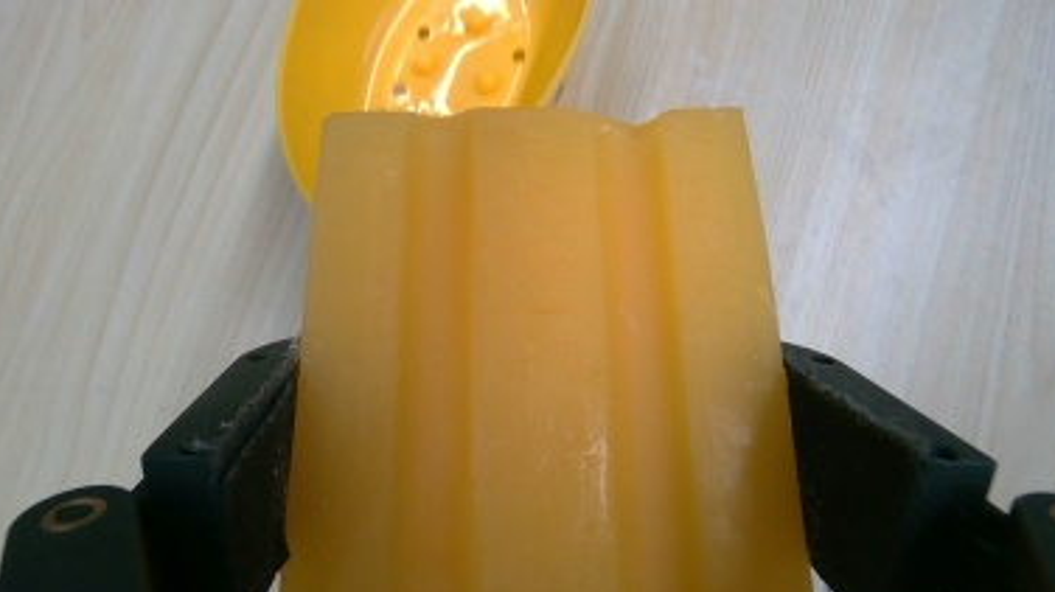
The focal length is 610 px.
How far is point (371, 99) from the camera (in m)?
0.20
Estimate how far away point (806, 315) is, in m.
0.19
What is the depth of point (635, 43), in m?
0.21
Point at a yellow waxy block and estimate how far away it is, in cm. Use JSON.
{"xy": [545, 500], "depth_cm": 7.7}
